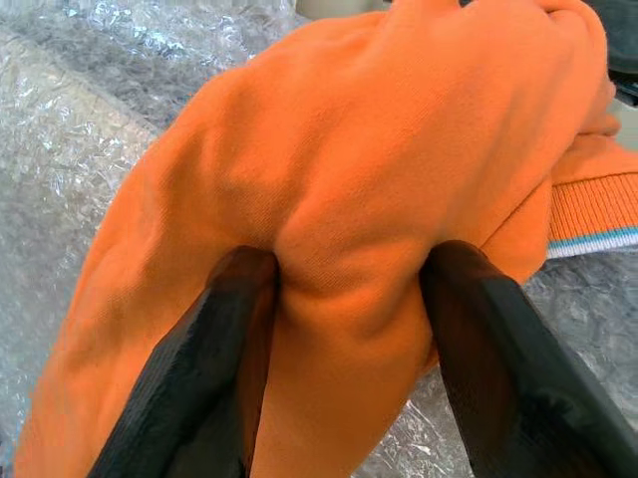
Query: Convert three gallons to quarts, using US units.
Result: Three US gallons is 12 quarts.
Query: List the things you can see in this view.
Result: An orange garment, two dark gripper fingers, clear crinkled plastic and part of a dark object at the top right are in view.
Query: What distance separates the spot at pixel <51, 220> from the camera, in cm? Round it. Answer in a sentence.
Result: Relative to the camera, the spot at pixel <51, 220> sits at a depth of 14 centimetres.
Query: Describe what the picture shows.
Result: Two dark gripper fingers are at an orange piece of fabric with a ribbed, striped edge, which lies over a surface covered in clear, crinkled plastic.
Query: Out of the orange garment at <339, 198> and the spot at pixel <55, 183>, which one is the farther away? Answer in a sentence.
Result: Of the orange garment at <339, 198> and the spot at pixel <55, 183>, the one with the larger depth is the spot at pixel <55, 183>.
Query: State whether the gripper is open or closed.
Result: The gripper is open, with its two fingers apart.
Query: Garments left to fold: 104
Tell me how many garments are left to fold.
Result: 104 garments
